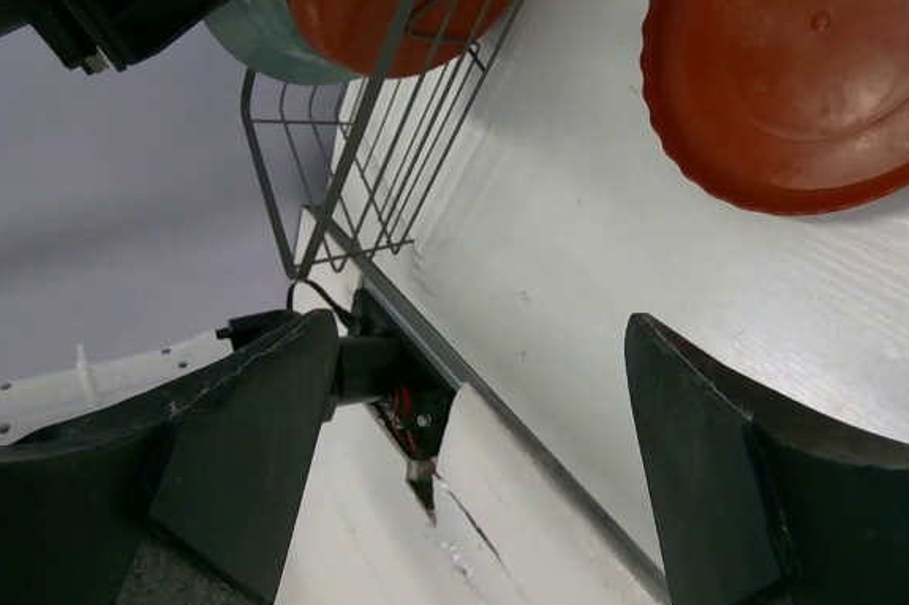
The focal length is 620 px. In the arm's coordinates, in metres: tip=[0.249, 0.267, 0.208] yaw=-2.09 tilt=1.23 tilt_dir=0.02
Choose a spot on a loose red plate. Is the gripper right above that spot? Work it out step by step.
Loose red plate: at (829, 45)
Where the gripper would land: (862, 311)
Offset right in the image: about -0.006 m
Offset up in the image: about 0.114 m
Image right, in the arm's axes = (cos(yaw), sin(yaw)) = (cos(-2.09), sin(-2.09)) = (-0.496, -0.868)
Image up, in the arm's axes = (-sin(yaw), cos(yaw)) = (0.868, -0.496)
Move = offset right * image right + offset up * image up = -0.006 * (-0.496, -0.868) + 0.114 * (0.868, -0.496) = (0.102, -0.051) m
Goal = tip + move = (0.249, 0.267) + (0.102, -0.051) = (0.351, 0.216) m
Distance to move = sqrt(0.102^2 + (-0.051)^2) = 0.114 m
Lined up (within 0.02 m)? 0.114 >= 0.02, so no
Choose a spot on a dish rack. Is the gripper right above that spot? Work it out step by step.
Dish rack: at (410, 139)
Where the gripper would land: (862, 311)
Offset right in the image: about -0.382 m
Offset up in the image: about 0.144 m
Image right, in the arm's axes = (cos(yaw), sin(yaw)) = (cos(-2.09), sin(-2.09)) = (-0.496, -0.868)
Image up, in the arm's axes = (-sin(yaw), cos(yaw)) = (0.868, -0.496)
Move = offset right * image right + offset up * image up = -0.382 * (-0.496, -0.868) + 0.144 * (0.868, -0.496) = (0.314, 0.260) m
Goal = tip + move = (0.249, 0.267) + (0.314, 0.260) = (0.563, 0.527) m
Distance to move = sqrt(0.314^2 + 0.260^2) = 0.408 m
Lined up (within 0.02 m)? 0.408 >= 0.02, so no
